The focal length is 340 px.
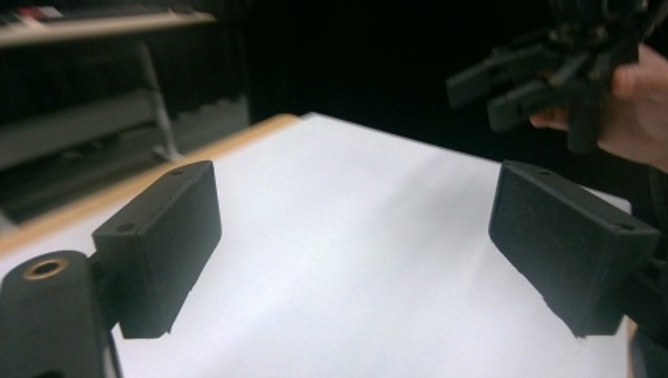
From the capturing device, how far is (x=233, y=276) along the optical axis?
1.057 ft

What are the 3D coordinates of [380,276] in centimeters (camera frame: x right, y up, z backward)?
(4.4, -8.3, -32.5)

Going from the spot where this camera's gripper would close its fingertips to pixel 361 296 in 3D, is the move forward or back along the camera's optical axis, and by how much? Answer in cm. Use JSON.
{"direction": "forward", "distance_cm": 19.6}

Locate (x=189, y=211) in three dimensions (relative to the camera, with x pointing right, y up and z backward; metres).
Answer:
(-0.036, -0.006, -0.086)

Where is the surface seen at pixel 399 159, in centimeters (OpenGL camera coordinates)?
(10.0, 4.5, -52.4)

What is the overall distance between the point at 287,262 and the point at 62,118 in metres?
1.634

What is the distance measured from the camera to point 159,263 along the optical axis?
72 mm

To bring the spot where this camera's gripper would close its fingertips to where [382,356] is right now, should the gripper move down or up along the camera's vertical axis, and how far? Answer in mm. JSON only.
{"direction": "down", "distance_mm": 131}

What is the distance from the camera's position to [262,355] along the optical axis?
256 mm

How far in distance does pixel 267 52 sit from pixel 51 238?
1220 millimetres

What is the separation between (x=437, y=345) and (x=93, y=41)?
3.852 ft

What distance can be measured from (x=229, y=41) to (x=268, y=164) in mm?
2306

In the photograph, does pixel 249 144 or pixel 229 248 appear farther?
pixel 249 144

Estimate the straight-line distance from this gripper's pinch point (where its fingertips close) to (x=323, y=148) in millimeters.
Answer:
450

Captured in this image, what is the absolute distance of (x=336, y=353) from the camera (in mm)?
258

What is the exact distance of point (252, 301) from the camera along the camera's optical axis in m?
0.298

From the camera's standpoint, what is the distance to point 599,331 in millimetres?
73

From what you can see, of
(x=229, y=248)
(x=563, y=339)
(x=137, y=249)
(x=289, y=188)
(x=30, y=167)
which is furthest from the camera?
(x=30, y=167)

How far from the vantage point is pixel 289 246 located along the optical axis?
358mm

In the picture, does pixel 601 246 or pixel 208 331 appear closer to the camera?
pixel 601 246

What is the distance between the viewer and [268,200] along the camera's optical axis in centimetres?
42.7

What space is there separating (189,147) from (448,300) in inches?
78.60

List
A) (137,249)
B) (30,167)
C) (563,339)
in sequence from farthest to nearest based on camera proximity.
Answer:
1. (30,167)
2. (563,339)
3. (137,249)

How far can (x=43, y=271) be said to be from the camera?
2.47 inches

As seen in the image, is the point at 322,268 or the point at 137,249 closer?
the point at 137,249

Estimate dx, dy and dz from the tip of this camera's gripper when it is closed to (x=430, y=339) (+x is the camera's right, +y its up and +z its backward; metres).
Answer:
(0.072, -0.123, -0.161)

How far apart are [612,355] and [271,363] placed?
25.8cm
